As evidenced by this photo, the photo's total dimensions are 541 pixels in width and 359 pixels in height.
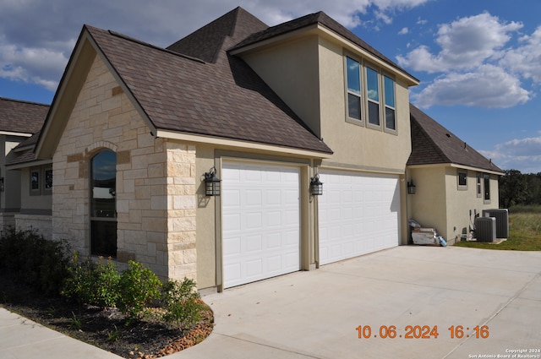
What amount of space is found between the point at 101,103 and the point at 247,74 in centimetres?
475

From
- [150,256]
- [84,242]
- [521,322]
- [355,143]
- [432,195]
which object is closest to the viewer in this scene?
[521,322]

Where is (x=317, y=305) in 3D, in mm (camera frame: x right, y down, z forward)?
(804, 2160, 7016)

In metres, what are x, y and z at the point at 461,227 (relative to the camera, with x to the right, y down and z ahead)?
(7.50, 1.90, 16.11)

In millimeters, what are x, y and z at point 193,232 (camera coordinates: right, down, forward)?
(-1381, 951, 7305)

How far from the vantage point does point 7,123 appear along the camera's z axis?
16.0 meters

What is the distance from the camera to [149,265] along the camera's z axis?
7211 millimetres

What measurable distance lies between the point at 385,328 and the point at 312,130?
245 inches

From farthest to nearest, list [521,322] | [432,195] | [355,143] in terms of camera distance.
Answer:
[432,195] > [355,143] > [521,322]

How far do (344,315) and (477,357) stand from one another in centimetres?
210

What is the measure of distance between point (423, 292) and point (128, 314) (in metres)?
5.32

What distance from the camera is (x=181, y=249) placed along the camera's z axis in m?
7.09

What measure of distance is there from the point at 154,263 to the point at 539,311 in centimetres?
635

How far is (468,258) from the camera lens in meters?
11.7

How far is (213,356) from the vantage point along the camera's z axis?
4816mm

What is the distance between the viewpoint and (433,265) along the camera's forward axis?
10711 millimetres

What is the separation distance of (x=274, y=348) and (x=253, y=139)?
14.5 feet

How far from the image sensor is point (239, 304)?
23.2 feet

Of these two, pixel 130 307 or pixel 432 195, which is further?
pixel 432 195

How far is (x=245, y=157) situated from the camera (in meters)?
8.54

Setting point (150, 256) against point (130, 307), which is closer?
point (130, 307)

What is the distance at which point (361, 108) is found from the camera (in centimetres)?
1265
